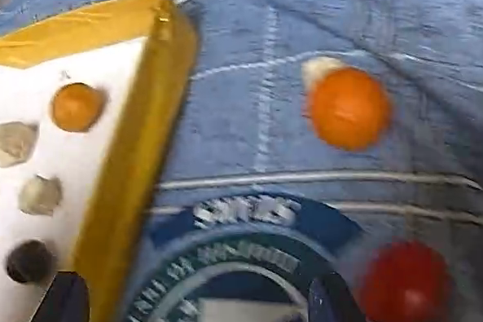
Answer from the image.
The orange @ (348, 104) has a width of 1.3 in.
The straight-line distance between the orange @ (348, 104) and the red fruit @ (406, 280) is 2.9 in.
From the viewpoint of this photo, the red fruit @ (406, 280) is 5.9 in away.
